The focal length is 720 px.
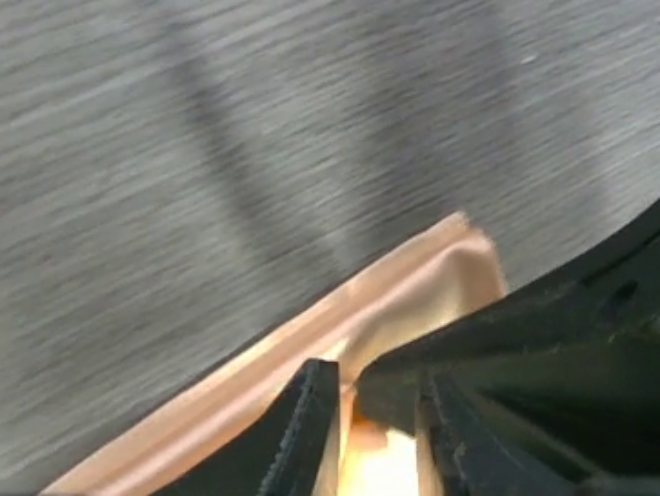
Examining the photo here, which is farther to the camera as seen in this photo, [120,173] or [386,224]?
[386,224]

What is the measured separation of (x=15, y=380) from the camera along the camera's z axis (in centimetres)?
15.8

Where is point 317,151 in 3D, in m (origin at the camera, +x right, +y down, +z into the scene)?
(-0.003, -0.023, 0.174)

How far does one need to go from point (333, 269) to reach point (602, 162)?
0.299 feet

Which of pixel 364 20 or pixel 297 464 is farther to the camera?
pixel 364 20

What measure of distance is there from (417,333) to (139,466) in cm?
7.7

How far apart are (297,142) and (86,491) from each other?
0.095 m

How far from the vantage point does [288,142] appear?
0.170 m

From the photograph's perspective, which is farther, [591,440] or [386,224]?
[386,224]

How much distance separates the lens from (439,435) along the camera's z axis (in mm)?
110

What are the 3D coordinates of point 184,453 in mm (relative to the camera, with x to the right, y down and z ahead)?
(-35, 50, 174)

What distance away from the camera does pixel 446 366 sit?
152mm

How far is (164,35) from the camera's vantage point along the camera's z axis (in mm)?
155

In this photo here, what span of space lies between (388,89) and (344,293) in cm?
5.2

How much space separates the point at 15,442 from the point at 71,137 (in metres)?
0.068

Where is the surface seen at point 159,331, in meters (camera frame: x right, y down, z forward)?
(-0.039, 0.019, 0.168)

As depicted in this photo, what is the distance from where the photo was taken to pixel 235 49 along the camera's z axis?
0.527 feet

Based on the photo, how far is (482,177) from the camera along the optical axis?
194 mm

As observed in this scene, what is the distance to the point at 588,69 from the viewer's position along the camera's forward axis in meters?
0.200

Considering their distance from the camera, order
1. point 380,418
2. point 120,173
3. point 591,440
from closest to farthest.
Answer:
1. point 591,440
2. point 120,173
3. point 380,418

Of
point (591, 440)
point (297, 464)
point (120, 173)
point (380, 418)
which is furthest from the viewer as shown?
point (380, 418)

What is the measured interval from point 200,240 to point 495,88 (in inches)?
3.42

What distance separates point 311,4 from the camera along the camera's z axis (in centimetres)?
16.5
